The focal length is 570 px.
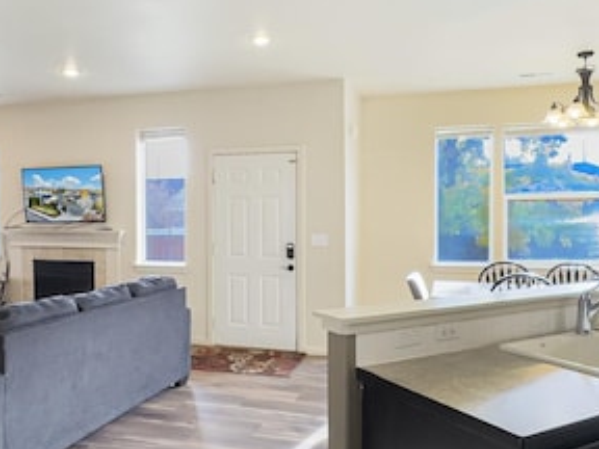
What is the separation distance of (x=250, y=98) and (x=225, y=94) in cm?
28

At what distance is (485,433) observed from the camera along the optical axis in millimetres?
1317

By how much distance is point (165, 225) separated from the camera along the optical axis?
20.0 feet

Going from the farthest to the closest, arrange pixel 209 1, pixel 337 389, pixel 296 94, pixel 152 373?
pixel 296 94 → pixel 152 373 → pixel 209 1 → pixel 337 389

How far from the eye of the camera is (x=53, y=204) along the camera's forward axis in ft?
20.6

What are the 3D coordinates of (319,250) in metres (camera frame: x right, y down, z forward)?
(0.18, 0.25, 5.50)

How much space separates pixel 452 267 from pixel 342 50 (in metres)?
2.66

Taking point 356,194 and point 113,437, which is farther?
point 356,194

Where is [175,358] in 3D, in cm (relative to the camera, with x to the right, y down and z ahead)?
(-95, 102, 429)

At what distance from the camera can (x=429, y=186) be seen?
6.04 metres

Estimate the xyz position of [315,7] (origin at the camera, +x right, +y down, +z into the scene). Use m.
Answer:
(0.09, -1.35, 3.51)

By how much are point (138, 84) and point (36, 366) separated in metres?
3.42

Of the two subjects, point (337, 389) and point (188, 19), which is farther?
point (188, 19)

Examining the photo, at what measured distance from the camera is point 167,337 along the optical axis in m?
4.17

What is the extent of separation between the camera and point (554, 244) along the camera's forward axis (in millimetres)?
5812

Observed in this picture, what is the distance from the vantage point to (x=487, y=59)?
4.74 metres

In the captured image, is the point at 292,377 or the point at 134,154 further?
the point at 134,154

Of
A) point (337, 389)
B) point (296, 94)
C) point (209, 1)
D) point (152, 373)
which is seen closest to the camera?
point (337, 389)

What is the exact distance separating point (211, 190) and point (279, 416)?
9.00 feet

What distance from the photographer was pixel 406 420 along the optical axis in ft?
5.18

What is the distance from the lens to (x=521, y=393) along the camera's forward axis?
60.1 inches

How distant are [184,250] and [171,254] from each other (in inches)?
7.4

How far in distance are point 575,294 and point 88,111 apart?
5.48m
